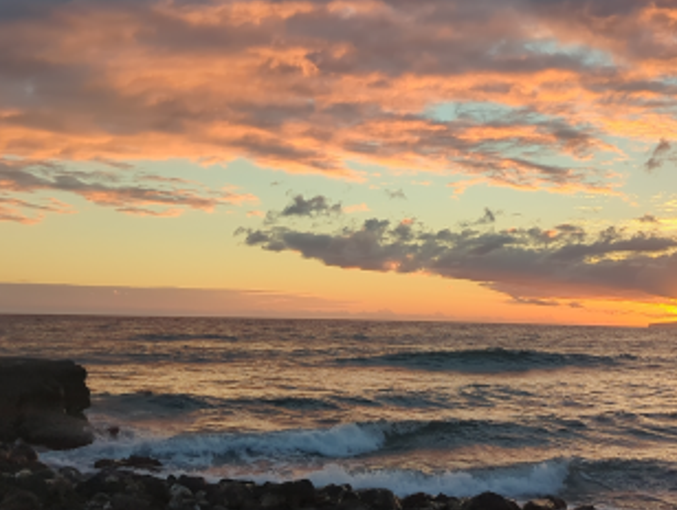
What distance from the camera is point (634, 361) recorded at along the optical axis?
70.8 m

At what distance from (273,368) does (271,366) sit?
1613 millimetres

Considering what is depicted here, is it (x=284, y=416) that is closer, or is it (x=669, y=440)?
(x=669, y=440)

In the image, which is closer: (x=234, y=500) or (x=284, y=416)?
(x=234, y=500)

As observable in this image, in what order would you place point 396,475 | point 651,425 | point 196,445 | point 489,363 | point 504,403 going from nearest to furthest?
1. point 396,475
2. point 196,445
3. point 651,425
4. point 504,403
5. point 489,363

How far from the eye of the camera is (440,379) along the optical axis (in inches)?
2035

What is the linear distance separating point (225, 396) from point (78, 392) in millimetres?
11219

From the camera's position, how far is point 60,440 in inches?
971

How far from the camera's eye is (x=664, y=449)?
26488 millimetres

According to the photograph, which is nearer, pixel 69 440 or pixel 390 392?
pixel 69 440

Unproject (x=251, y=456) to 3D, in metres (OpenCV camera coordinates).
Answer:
(-2.62, 6.16, 25.46)

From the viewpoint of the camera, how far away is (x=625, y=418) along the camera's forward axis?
33312mm

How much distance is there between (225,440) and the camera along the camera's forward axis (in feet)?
86.6

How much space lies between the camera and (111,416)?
32.2m

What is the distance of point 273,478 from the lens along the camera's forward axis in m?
21.7

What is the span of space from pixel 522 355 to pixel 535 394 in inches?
1083

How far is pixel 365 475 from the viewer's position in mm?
21582

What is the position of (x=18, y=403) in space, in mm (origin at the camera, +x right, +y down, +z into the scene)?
(-9677, 4484, 25367)

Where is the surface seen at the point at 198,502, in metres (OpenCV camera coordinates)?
(-2.67, 4.78, 16.18)

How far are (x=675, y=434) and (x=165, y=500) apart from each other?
20.9 meters

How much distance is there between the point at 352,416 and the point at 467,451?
8.27m

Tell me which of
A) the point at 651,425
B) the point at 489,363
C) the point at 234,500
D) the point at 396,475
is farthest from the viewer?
the point at 489,363

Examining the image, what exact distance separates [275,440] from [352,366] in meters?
32.4
